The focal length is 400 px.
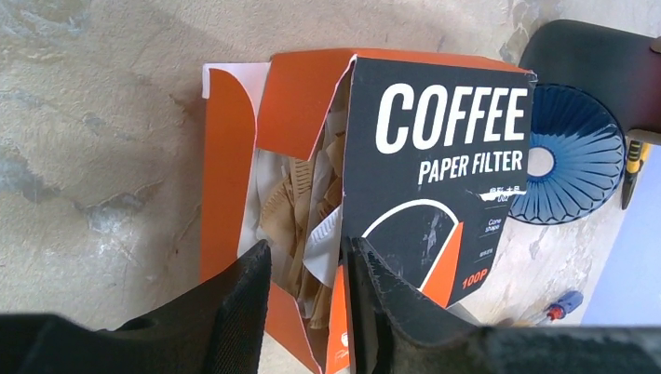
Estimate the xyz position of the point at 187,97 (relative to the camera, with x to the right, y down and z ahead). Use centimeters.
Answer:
(-5.4, -3.4, 15.1)

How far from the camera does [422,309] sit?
83 millimetres

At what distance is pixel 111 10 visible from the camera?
5.00 inches

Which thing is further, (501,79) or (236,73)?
(501,79)

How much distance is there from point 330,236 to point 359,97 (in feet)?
0.168

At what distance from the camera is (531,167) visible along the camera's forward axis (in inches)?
13.27

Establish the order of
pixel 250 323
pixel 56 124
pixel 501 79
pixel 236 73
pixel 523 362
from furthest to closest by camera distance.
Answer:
pixel 501 79, pixel 236 73, pixel 56 124, pixel 250 323, pixel 523 362

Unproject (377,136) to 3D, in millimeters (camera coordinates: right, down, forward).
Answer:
(17, -19, 147)

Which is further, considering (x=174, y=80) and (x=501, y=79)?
(x=501, y=79)

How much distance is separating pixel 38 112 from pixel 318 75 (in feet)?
0.292

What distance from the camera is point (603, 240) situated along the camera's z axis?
24.46 inches

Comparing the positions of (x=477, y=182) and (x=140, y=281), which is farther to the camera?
(x=477, y=182)

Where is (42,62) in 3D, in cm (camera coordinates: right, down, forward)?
(-8.8, -3.8, 12.1)

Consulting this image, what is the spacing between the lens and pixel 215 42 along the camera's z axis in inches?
5.94

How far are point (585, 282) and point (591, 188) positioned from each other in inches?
18.00

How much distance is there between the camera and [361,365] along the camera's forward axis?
0.094 m

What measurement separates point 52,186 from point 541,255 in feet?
1.549

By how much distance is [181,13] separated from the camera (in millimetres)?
140

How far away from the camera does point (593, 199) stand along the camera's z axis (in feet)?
0.835

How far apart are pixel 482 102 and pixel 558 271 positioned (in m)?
0.427

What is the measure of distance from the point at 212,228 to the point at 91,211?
49 millimetres

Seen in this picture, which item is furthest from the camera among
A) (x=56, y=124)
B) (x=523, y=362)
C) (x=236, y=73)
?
(x=236, y=73)

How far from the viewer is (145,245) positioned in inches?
6.27
